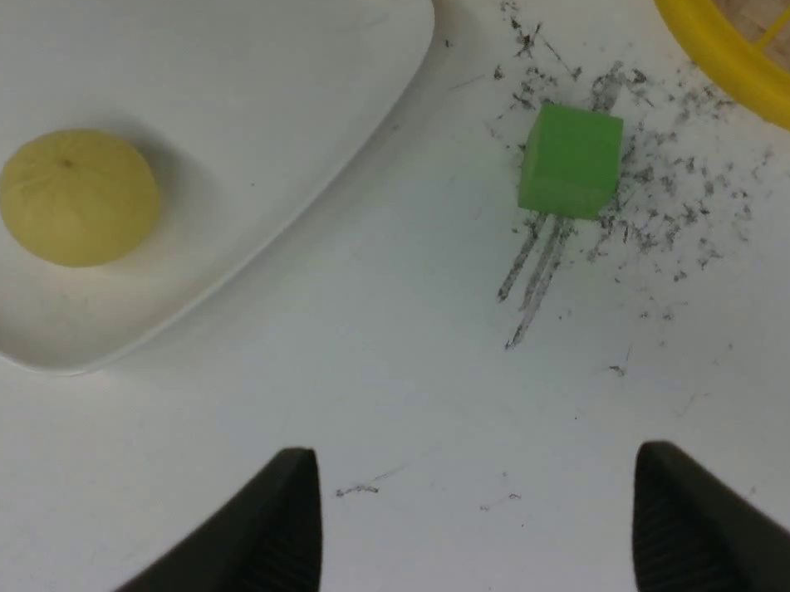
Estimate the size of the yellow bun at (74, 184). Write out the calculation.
Actual span ≈ 5.3 cm
Edge pixels: (57, 131), (101, 265)
Span in the image = √((101 − 57)² + (265 − 131)²) = 141 px
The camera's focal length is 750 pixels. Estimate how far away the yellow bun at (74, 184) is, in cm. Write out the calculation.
Depth = focal length × actual span ÷ span in the image = 750 × 5.3 ÷ 141 = 28.2 cm
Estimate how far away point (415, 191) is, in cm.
33.8
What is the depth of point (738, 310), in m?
0.338
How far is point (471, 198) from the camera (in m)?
0.340
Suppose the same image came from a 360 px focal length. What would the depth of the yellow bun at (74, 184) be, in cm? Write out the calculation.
Depth = focal length × actual span ÷ span in the image = 360 × 5.3 ÷ 141 = 13.5 cm
